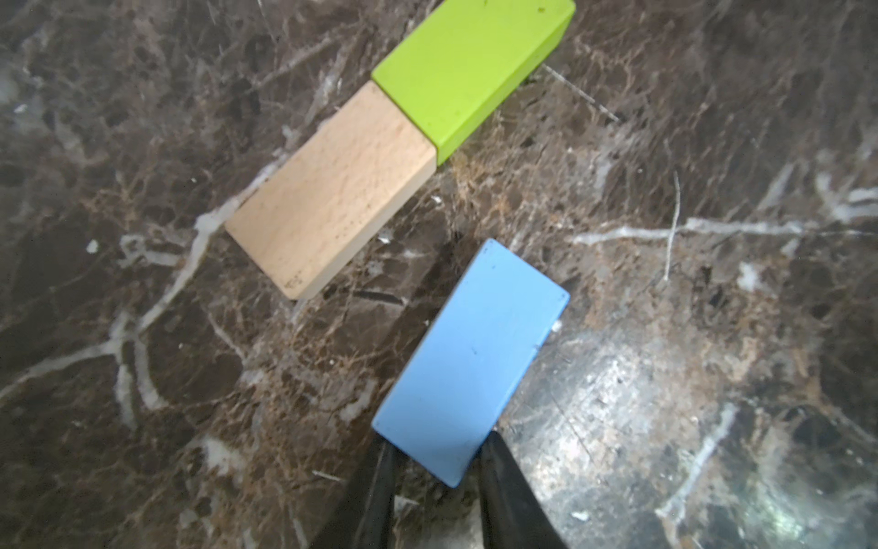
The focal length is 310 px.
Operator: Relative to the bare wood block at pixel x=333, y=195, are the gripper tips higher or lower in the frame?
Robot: Lower.
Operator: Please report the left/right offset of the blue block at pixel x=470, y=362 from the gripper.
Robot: Right by 10 mm.
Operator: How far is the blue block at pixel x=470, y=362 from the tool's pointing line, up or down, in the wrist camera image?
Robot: Up by 29 mm.
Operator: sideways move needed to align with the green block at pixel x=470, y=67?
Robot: Right by 10 mm.
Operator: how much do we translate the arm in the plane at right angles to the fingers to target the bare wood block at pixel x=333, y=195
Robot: Left by 30 mm, then up by 67 mm.
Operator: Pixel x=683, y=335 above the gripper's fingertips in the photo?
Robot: Yes.
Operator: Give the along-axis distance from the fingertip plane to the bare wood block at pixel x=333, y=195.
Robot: 27 mm.
